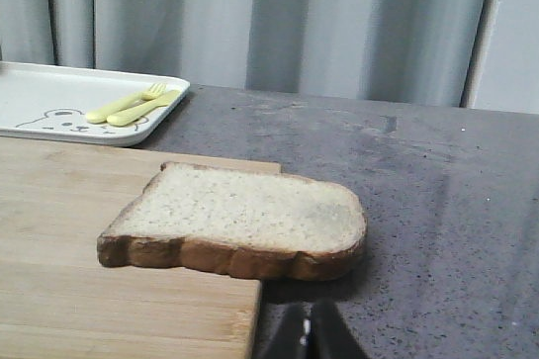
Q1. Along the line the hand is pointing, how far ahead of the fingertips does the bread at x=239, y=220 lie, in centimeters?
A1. Approximately 15.7 cm.

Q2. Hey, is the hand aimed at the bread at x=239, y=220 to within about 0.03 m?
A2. no

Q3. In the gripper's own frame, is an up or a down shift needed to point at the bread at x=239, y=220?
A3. Down.

